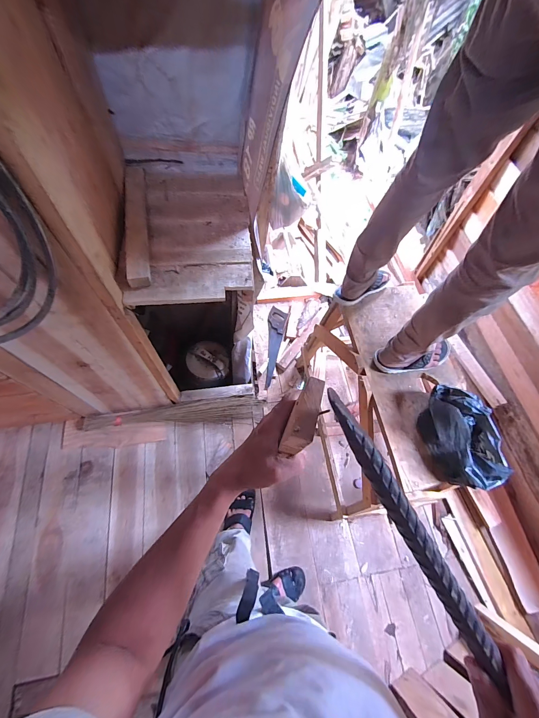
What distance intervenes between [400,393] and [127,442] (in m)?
1.204

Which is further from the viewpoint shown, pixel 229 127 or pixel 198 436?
pixel 198 436

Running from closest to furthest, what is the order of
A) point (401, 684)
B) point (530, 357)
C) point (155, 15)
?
1. point (155, 15)
2. point (401, 684)
3. point (530, 357)

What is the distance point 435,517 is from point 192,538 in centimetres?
134.2

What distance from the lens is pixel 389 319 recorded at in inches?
39.37

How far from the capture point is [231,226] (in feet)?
3.098

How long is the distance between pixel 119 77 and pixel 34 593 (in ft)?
5.769

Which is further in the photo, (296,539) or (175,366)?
(175,366)

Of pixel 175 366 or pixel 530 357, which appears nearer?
pixel 530 357

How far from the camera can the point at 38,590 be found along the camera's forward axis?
1.156 meters

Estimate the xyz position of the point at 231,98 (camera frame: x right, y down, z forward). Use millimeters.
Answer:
(-107, -734, 835)

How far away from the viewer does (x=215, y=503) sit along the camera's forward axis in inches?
13.75

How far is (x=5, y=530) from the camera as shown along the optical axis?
48.30 inches

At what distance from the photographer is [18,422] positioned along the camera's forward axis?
1.371 metres

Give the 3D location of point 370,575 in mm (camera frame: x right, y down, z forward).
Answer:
(407, 872, 1191)

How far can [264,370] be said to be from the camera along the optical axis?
156.2 cm

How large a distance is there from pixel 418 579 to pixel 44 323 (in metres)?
1.570

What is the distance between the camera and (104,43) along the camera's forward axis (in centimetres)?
69.1

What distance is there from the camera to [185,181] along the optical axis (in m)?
1.006

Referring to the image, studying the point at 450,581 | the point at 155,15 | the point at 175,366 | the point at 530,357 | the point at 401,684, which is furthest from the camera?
the point at 175,366

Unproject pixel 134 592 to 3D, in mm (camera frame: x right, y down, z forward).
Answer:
(-143, 248, 315)

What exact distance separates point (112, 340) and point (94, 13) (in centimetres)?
74.4

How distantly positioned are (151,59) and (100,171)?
30.8cm
